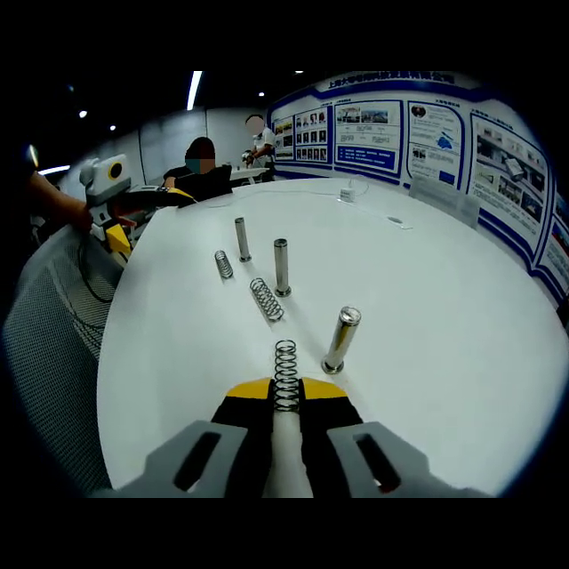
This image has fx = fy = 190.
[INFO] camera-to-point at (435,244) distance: 30.1 cm
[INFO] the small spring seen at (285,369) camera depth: 12.9 cm
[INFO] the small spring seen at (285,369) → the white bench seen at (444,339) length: 16.1 cm
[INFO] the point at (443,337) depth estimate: 13.7 cm
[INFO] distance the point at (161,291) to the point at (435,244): 49.9 cm
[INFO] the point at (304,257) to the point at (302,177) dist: 377.0 cm
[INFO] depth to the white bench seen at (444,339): 13.5 cm
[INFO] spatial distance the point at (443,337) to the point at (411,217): 43.8 cm
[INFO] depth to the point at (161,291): 20.3 cm
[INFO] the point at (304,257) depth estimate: 24.8 cm
